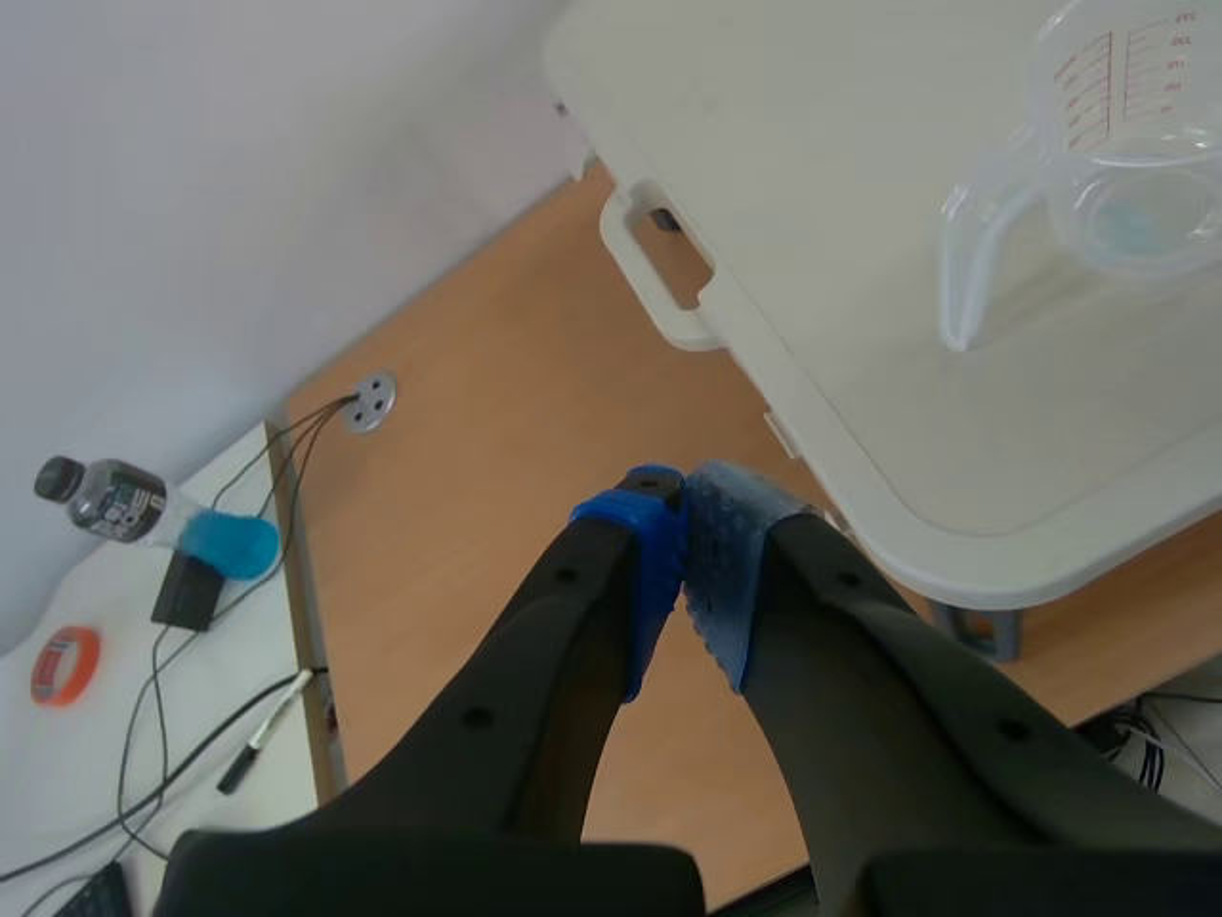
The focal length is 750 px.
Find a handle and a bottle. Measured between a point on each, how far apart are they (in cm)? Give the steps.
Handle: pixel (680, 325), depth ≈ 41.4 cm
Bottle: pixel (125, 505), depth ≈ 66.0 cm
Gap across the image ≈ 48.4 cm
Depth gap = 66.0 − 41.4 = 24.6 cm
Distance = √(gap across the image² + depth gap²) = √(48.4² + 24.6²) = 54.3 cm
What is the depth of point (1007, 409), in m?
0.307
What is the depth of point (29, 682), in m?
0.900
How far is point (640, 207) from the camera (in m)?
0.462
